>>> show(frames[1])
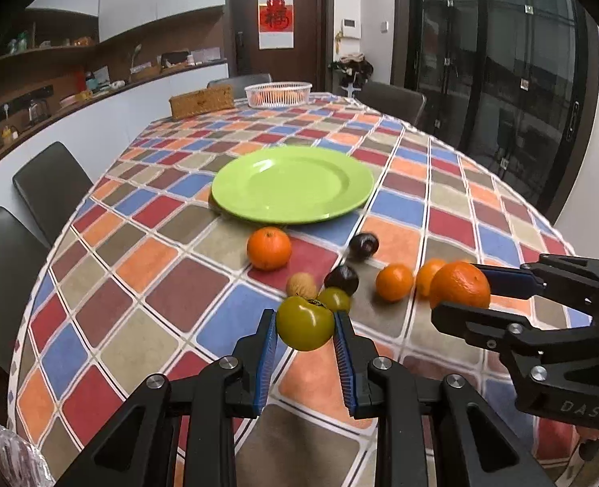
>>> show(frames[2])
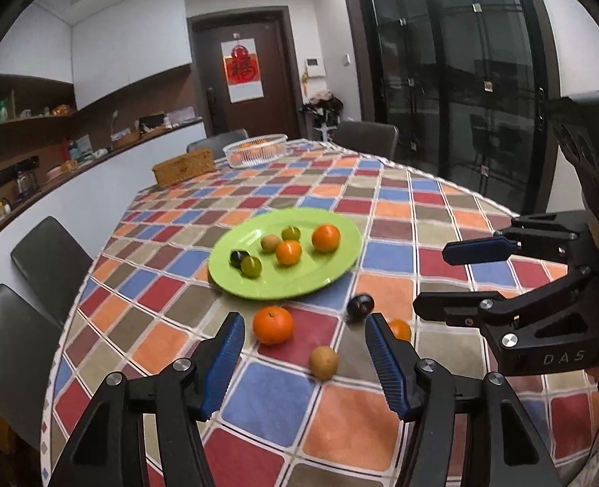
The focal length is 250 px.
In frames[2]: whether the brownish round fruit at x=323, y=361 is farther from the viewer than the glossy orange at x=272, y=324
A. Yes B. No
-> B. No
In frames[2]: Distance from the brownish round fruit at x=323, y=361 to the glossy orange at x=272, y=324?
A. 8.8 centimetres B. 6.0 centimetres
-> B. 6.0 centimetres
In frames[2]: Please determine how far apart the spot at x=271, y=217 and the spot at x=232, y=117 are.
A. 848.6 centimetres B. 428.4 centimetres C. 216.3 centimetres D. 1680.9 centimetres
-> C. 216.3 centimetres
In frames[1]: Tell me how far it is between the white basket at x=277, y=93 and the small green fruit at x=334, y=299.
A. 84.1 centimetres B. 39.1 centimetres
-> A. 84.1 centimetres
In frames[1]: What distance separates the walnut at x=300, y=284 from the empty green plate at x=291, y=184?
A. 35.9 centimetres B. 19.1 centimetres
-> B. 19.1 centimetres
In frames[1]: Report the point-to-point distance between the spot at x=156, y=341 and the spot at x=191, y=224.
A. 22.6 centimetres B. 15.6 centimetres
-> B. 15.6 centimetres
